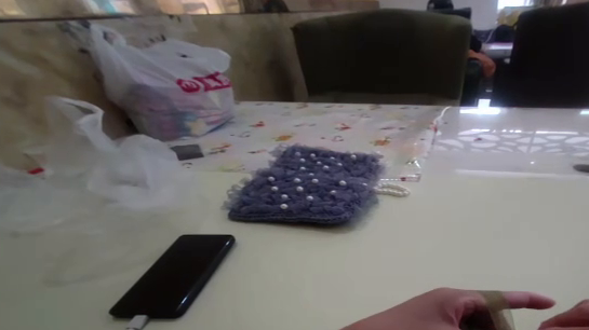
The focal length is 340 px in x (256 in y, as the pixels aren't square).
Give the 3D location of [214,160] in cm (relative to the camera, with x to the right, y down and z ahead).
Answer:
(-16.4, -0.3, 87.4)

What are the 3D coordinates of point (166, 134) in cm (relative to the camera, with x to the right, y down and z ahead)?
(-29.8, -7.9, 105.2)

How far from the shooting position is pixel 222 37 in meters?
1.47

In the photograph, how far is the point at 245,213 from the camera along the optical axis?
1.823ft

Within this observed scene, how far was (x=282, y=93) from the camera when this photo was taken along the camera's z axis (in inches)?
75.59

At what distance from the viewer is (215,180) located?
74.9 cm

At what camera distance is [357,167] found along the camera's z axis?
2.119 feet

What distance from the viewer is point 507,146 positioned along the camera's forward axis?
486.8 cm

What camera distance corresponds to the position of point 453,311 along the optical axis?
6.77 inches

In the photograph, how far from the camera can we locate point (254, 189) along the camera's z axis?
0.59 m

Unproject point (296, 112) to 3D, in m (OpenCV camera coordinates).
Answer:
(0.023, -0.214, 1.287)

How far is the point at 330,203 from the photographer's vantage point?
1.664ft
